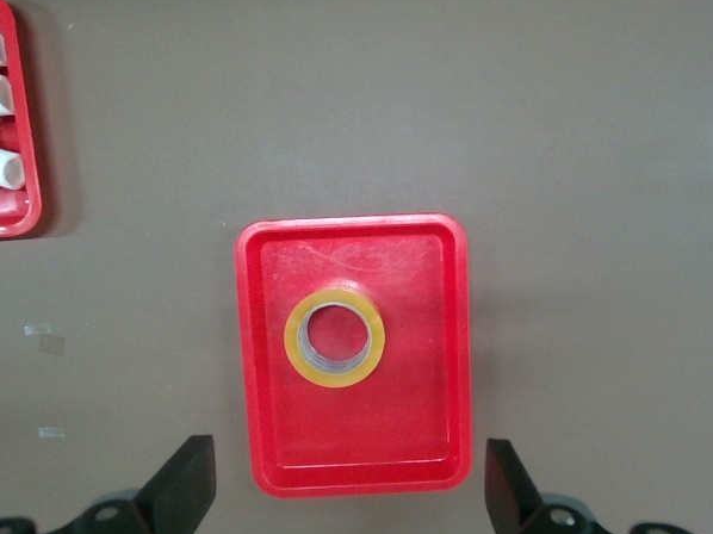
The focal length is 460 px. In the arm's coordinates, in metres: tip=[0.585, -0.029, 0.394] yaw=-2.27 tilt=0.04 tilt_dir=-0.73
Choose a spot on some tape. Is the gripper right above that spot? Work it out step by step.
Tape: at (295, 352)
Going straight down, the gripper lands at: (371, 313)
Offset right in the image: about -0.087 m
Offset up in the image: about -0.041 m
Image right, in the arm's axes = (cos(yaw), sin(yaw)) = (cos(-2.27), sin(-2.27)) = (-0.644, -0.765)
Image up, in the arm's axes = (-sin(yaw), cos(yaw)) = (0.765, -0.644)
Move = offset right * image right + offset up * image up = -0.087 * (-0.644, -0.765) + (-0.041) * (0.765, -0.644) = (0.025, 0.093) m
Target = tip + move = (0.585, -0.029) + (0.025, 0.093) = (0.610, 0.064) m
Length of the move = sqrt(0.025^2 + 0.093^2) = 0.096 m
Lined up (within 0.02 m)? 0.096 >= 0.02, so no
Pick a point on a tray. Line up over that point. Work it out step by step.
Tray: at (417, 411)
Going straight down, the gripper lands at: (371, 313)
Offset right in the image: about 0.054 m
Offset up in the image: about -0.132 m
Image right, in the arm's axes = (cos(yaw), sin(yaw)) = (cos(-2.27), sin(-2.27)) = (-0.644, -0.765)
Image up, in the arm's axes = (-sin(yaw), cos(yaw)) = (0.765, -0.644)
Move = offset right * image right + offset up * image up = 0.054 * (-0.644, -0.765) + (-0.132) * (0.765, -0.644) = (-0.136, 0.044) m
Target = tip + move = (0.585, -0.029) + (-0.136, 0.044) = (0.449, 0.015) m
Length of the move = sqrt((-0.136)^2 + 0.044^2) = 0.143 m
Lined up before moving (within 0.02 m)? 0.143 >= 0.02, so no
